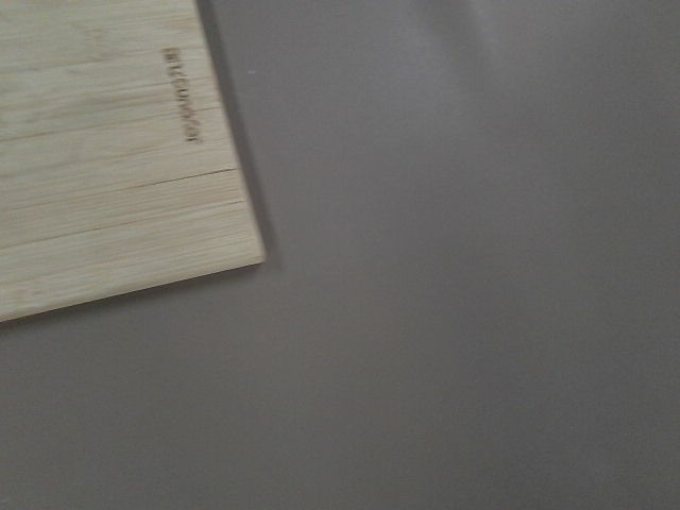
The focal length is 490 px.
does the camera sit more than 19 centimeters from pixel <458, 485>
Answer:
Yes
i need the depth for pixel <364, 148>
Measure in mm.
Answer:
Somewhere near 364 millimeters.
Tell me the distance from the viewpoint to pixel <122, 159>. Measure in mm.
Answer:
It's about 318 millimeters away.
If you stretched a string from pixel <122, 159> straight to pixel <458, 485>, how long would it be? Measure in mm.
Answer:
Straight line: 320 millimeters.
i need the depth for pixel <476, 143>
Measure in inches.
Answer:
The depth is 15 inches.
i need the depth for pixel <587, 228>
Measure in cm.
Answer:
Approximately 41 centimeters.
